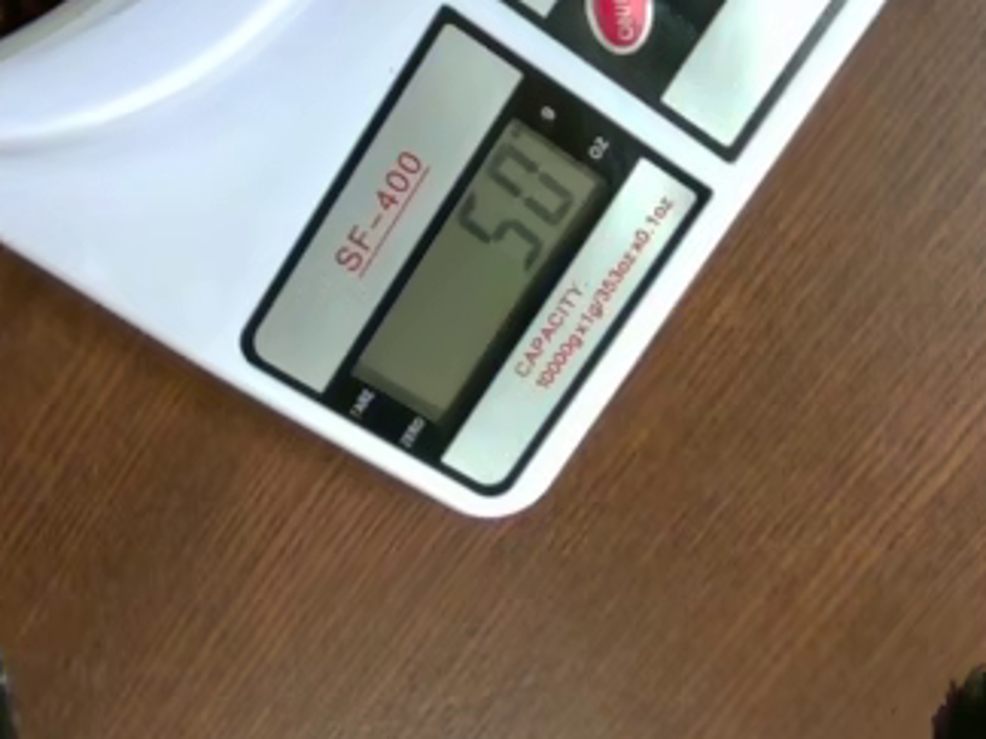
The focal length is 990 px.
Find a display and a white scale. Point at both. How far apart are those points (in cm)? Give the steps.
Display: pixel (500, 241), depth: about 17.1 cm
White scale: pixel (400, 150), depth: about 16.5 cm
Gap in the image plane: about 2.2 cm
Depth gap = 17.1 - 16.5 = 0.6 cm
Total distance = sqrt(gap in the image plane^2 + depth gap^2) = sqrt(2.2^2 + 0.6^2) = 2.3 cm
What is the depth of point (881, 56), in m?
0.18
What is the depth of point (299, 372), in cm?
17.4
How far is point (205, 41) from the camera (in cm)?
15.1
